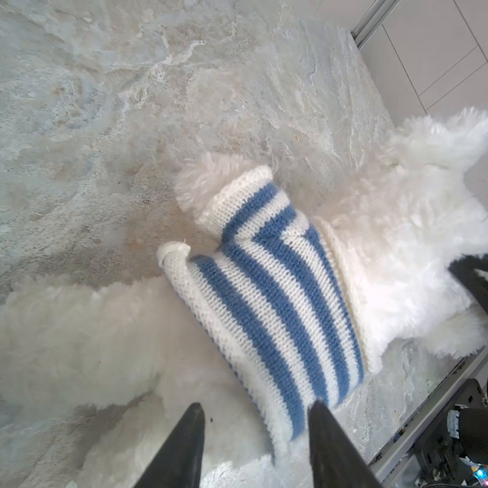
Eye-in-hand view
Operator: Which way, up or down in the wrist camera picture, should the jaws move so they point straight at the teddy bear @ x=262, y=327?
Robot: Up
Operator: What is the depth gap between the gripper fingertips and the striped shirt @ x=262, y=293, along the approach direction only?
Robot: 1.4 inches
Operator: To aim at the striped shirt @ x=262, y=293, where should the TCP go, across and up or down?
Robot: Right by 0.2 inches, then up by 0.9 inches
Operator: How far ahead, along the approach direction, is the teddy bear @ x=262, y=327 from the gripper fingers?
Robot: 1.1 inches
